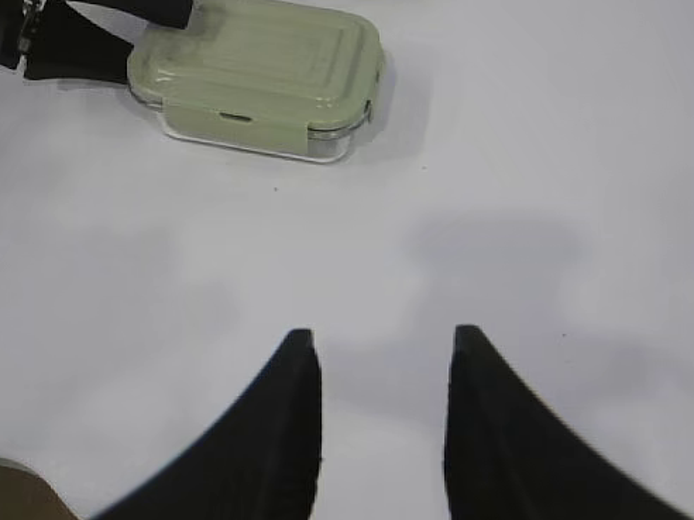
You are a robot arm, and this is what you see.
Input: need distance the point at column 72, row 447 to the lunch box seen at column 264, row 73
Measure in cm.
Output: Roughly 22.8 centimetres.
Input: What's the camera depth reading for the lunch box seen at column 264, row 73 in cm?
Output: Roughly 41.6 centimetres.
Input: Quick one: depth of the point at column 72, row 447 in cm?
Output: Roughly 34.7 centimetres.
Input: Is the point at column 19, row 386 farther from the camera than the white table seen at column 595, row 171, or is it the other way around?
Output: The white table seen at column 595, row 171.
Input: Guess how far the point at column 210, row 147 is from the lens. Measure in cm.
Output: Roughly 45.5 centimetres.
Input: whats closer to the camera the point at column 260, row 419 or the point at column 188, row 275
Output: The point at column 260, row 419.
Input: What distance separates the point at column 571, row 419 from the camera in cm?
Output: Roughly 35.6 centimetres.
